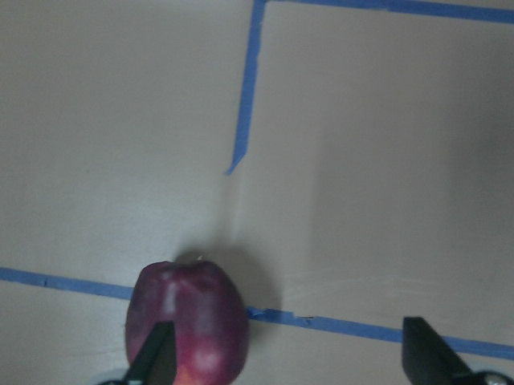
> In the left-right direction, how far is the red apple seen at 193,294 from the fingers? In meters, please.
0.053 m left
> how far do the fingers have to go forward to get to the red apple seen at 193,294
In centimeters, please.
7.5 cm
